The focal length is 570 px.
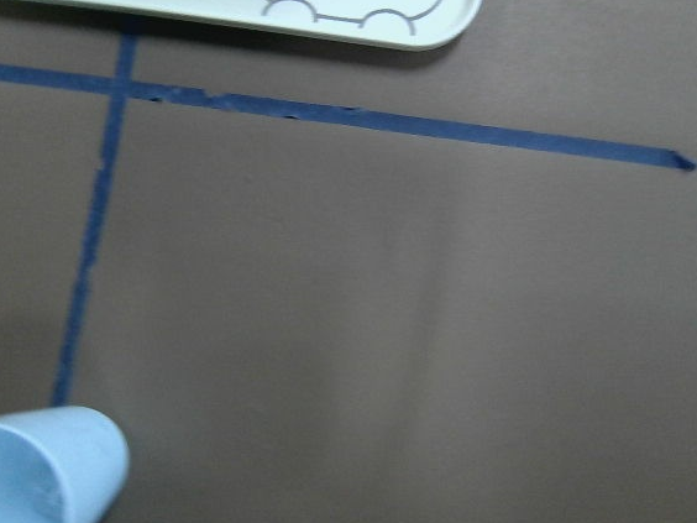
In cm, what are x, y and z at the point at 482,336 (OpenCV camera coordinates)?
(7.2, 4.1, 30.9)

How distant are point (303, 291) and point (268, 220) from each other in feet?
0.14

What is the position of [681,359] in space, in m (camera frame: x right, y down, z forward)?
(0.178, 0.052, 0.306)

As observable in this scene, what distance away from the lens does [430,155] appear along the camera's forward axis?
1.028ft

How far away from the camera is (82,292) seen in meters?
0.31

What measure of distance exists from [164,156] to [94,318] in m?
0.10

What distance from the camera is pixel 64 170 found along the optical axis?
31.7 centimetres

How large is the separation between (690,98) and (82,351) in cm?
36.1

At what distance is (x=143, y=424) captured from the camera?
1.017 feet

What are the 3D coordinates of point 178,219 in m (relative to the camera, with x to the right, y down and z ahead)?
(-0.094, -0.023, 0.315)

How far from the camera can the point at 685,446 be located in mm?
304

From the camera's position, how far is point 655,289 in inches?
12.11

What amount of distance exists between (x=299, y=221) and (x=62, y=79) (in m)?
0.16

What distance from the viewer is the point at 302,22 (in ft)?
1.04

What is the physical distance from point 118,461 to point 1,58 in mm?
232

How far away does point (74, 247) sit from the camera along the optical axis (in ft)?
1.03

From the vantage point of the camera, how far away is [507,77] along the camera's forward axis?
0.31m

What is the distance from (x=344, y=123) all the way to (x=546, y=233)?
12.6 centimetres
